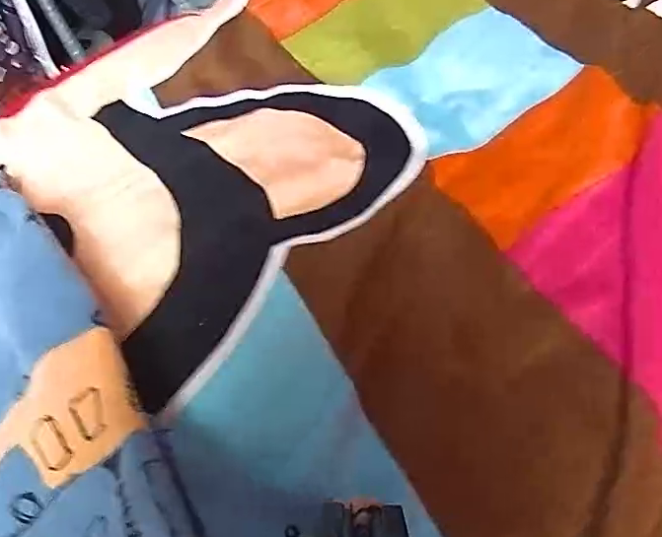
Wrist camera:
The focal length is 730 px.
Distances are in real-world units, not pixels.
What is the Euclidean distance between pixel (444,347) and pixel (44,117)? approx. 24.9 cm
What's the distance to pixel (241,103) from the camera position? approx. 32.5 cm
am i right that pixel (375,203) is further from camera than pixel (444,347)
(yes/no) yes
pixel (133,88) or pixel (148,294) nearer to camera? pixel (148,294)
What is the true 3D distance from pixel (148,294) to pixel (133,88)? approx. 14.1 cm
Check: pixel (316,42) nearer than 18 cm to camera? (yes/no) no
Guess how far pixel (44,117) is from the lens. approx. 35.5 cm
